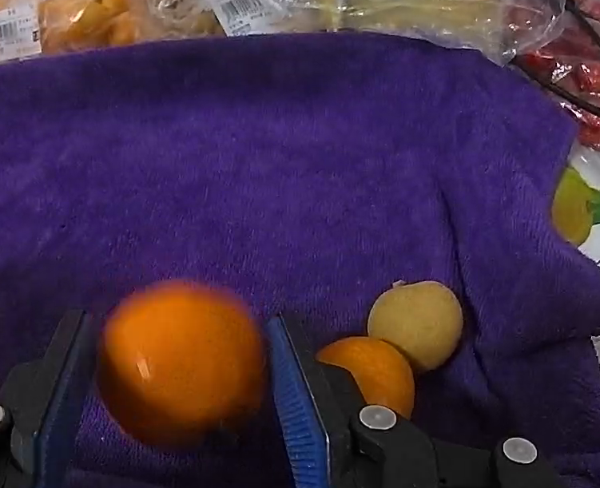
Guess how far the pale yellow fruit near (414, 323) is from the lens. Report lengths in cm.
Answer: approximately 13.0 cm
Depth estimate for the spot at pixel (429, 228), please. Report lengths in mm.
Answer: approximately 175 mm
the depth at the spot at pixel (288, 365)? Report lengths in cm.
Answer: approximately 10.1 cm
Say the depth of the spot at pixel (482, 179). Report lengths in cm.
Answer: approximately 16.6 cm
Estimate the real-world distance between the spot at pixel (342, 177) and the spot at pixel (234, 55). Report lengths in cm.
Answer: approximately 8.0 cm
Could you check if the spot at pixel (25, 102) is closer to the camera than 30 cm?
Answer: yes
